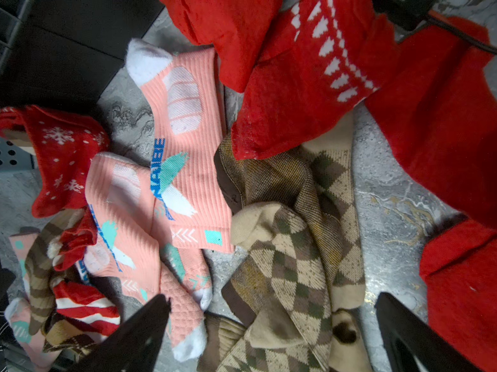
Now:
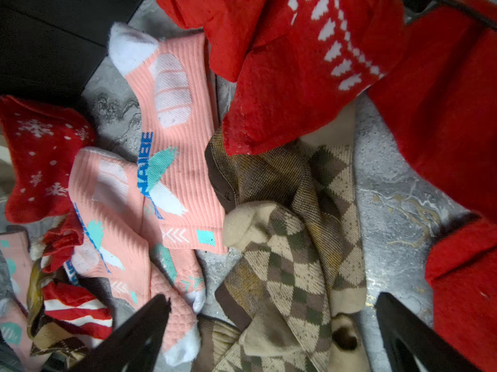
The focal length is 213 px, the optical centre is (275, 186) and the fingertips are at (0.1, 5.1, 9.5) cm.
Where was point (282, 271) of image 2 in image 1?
[286, 268]
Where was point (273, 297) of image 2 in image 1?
[277, 293]
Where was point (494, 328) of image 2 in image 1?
[483, 320]
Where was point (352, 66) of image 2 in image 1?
[349, 80]
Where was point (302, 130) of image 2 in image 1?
[305, 137]
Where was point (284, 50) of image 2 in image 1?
[287, 64]
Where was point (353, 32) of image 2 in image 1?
[350, 49]
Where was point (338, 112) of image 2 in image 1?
[337, 121]
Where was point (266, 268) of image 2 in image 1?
[270, 265]
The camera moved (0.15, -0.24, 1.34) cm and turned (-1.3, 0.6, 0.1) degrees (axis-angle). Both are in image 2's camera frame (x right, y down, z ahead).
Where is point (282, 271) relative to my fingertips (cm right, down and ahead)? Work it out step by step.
Same point in image 1: (286, 268)
Lens distortion: small
Without the rotation = (286, 268) rotated by (1.3, -0.6, -0.1) degrees = (284, 262)
Parallax in y = 262 - 271 = -9 px, too small to triangulate
Depth by eye ≈ 17.3 cm
Right of the camera ≈ 0.6 cm
Down from the camera ≈ 6.5 cm
Offset = (right, down, depth) - fingertips = (0.6, 6.5, 17.3) - (0.1, 5.1, 9.5) = (0.5, 1.4, 7.8) cm
Between the fingers? no
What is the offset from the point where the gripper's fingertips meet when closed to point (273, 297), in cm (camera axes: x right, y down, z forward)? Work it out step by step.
Same point in image 1: (277, 293)
Lens distortion: small
Without the rotation = (277, 293) rotated by (1.3, -0.6, -0.1) degrees = (275, 287)
Parallax in y = 287 - 297 = -10 px
Pixels from centre = 287 - 186 = 101 px
Depth = (focal length * move down - pixels from centre * move ahead) / parallax = (213 * (-0.24) - 101 * 1.34) / (-10) = (-51.12 - 135.34) / (-10) = -186.46 / (-10) = 18.6 cm
Right of the camera ≈ -0.2 cm
Down from the camera ≈ 9.1 cm
Offset = (right, down, depth) - fingertips = (-0.2, 9.1, 18.6) - (0.1, 5.1, 9.5) = (-0.3, 4.0, 9.1) cm
Between the fingers? no
